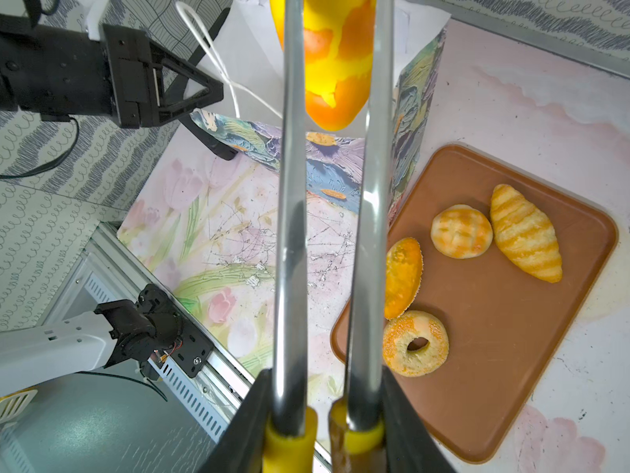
The surface at (577, 260) has a depth from the camera of 368 mm.
The depth of the brown tray at (518, 369) is 373 mm.
From where the picture was taken, the surface at (176, 235) is about 571 mm away.
Relative to the camera, the surface at (605, 346) sits at a depth of 352 mm.
From where the picture was taken, the surface at (298, 176) is about 71 mm away.
The distance from the camera to the surface at (60, 196) is 539 mm.
